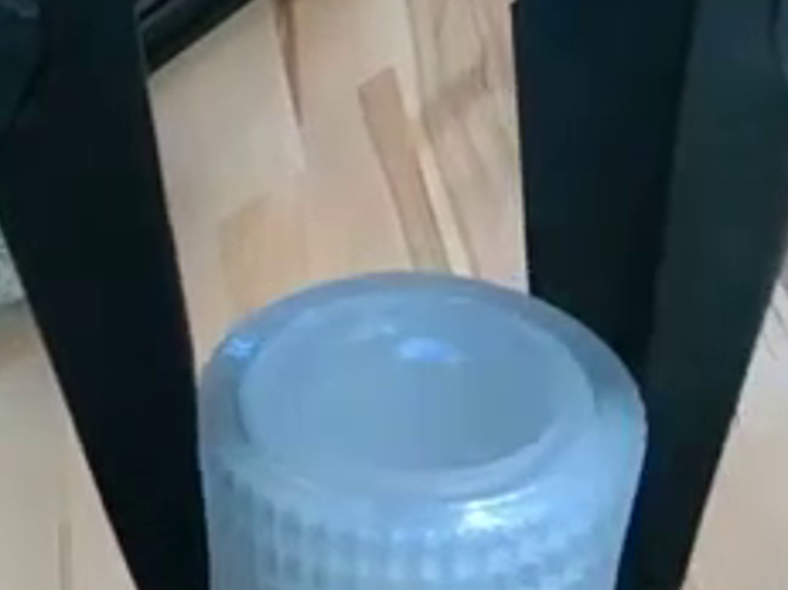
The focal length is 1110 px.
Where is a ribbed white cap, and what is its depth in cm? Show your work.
Location: (421, 451)
Edge pixels: (206, 492), (632, 492)
Apparent span = 632 - 206 = 426 px
Actual span ≈ 3.0 cm
Distance from the camera = focal length × actual span / apparent span = 1110 × 3.0 / 426 = 7.8 cm
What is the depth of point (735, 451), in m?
0.288
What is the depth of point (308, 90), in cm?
43.7
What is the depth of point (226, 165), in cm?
45.1
